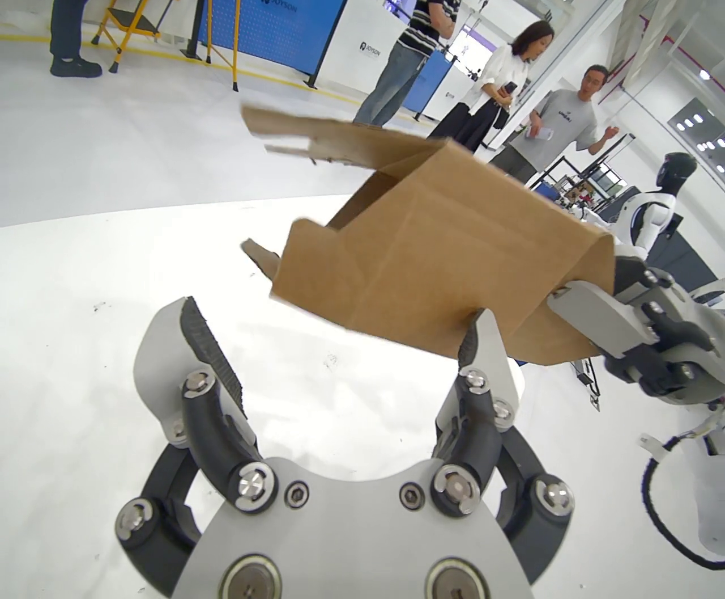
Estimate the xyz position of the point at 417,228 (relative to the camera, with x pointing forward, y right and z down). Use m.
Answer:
(0.103, 0.025, -0.030)

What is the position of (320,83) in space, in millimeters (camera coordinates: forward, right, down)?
(3130, -375, -2663)

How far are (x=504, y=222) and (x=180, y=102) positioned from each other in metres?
2.336

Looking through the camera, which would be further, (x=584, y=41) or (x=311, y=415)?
(x=584, y=41)

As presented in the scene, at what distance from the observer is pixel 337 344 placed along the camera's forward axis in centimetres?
39.5

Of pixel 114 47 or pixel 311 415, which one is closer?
pixel 311 415

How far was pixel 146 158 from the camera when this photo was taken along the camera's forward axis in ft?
4.184

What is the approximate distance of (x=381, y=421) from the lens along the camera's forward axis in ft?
1.178

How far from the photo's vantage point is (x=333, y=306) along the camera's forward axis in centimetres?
12.1

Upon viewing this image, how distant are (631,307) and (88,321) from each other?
424 millimetres

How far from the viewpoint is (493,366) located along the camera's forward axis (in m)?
0.094

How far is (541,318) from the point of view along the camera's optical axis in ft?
0.481

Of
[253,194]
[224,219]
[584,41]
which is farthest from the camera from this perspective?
[584,41]

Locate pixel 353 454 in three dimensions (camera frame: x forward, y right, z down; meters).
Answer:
(0.316, 0.002, 0.173)

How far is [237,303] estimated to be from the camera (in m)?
0.351

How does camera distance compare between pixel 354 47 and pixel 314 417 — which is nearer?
pixel 314 417

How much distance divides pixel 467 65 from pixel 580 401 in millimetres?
5399

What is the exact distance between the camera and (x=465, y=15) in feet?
13.603

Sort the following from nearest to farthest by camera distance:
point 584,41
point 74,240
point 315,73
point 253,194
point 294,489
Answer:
1. point 294,489
2. point 74,240
3. point 253,194
4. point 315,73
5. point 584,41

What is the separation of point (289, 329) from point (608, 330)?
320 millimetres

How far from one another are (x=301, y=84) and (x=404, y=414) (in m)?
3.732

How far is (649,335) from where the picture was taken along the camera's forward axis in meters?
0.123

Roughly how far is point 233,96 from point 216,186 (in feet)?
4.040
